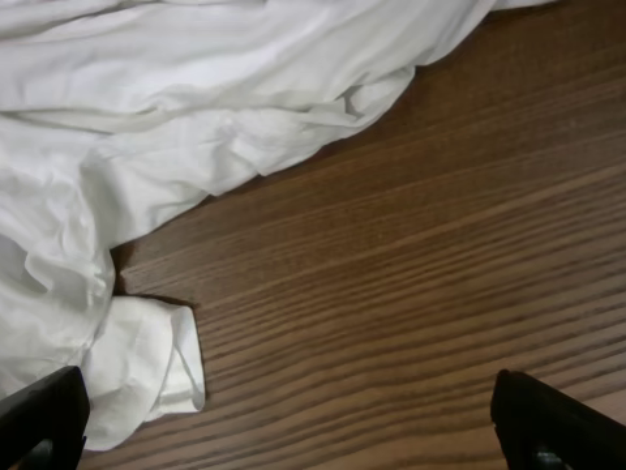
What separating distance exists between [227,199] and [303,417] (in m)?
0.129

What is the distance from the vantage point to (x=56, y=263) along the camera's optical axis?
25.5 cm

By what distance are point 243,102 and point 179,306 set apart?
122mm

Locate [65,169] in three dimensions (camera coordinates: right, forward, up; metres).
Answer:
(-0.151, 0.252, 0.040)

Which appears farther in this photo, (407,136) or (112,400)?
(112,400)

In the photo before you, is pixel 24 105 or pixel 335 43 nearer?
pixel 335 43

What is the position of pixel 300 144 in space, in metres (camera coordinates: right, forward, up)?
(-0.007, 0.231, 0.049)

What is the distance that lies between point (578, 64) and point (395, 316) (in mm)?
154

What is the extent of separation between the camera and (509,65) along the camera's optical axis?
0.702ft

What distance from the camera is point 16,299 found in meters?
0.261

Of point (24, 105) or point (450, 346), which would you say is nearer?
point (450, 346)

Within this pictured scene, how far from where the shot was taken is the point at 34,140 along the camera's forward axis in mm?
255

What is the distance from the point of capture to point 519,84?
0.213 metres

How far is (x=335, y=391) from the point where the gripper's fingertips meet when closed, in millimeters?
147

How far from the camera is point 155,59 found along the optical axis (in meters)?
0.242

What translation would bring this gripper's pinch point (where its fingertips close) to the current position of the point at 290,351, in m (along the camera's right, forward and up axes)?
(-0.009, 0.140, -0.030)

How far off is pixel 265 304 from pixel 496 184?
0.449 feet

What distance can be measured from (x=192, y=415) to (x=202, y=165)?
0.146 meters

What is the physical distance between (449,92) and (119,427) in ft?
0.883

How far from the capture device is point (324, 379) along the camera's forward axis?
232 mm

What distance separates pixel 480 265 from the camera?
0.219m

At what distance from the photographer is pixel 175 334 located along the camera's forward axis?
24.4 cm

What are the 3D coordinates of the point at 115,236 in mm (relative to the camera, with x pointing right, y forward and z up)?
(-118, 249, -1)

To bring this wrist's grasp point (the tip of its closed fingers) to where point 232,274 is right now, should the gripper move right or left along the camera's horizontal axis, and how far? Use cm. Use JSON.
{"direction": "left", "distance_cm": 4.2}

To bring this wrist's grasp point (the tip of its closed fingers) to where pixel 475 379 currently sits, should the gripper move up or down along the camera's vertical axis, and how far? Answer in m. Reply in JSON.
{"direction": "down", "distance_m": 0.040}
